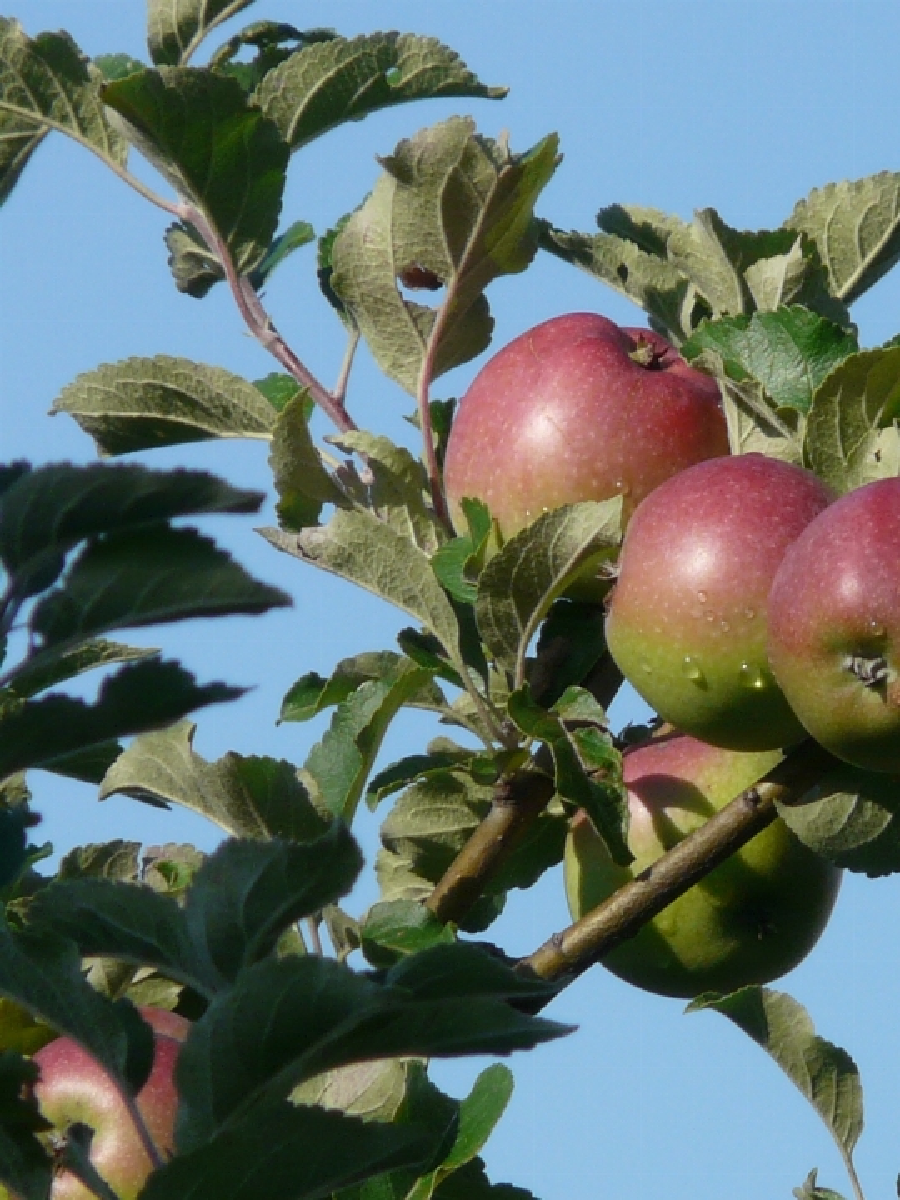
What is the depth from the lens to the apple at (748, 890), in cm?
321.6
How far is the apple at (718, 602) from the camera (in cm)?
313.1
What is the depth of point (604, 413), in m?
3.18
